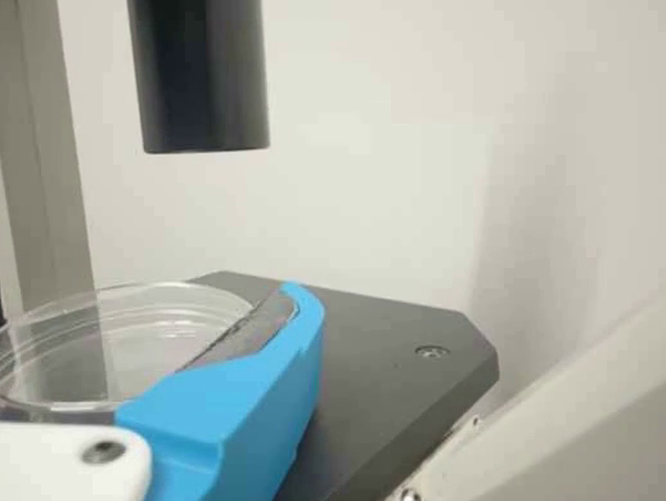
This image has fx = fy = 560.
Query: If I'm looking through this camera, how far away is the surface at (595,124)?
A) 424 mm B) 197 mm C) 289 mm
Result: A
Query: What's the depth of the surface at (379,141) in this frame?
A) 478 mm B) 254 mm
Result: A
Query: Does the surface at (615,71) lie beyond 690 mm of the camera?
A) Yes B) No
Result: B
Query: When you look at this picture and think about how far things are from the camera, which would you say is nearer, the surface at (124,170) or the surface at (620,79)?
A) the surface at (124,170) B) the surface at (620,79)
Result: B
Query: How far would I have to move to get from the surface at (662,209) to the surface at (324,90) in a straight line?
A) 277 mm B) 462 mm C) 166 mm
Result: A
Query: From where this photo was taken, how far away is the surface at (324,90)?
A) 240 mm B) 488 mm
Result: B
Query: the depth at the surface at (662,209)?
A) 642 mm B) 421 mm
Result: B
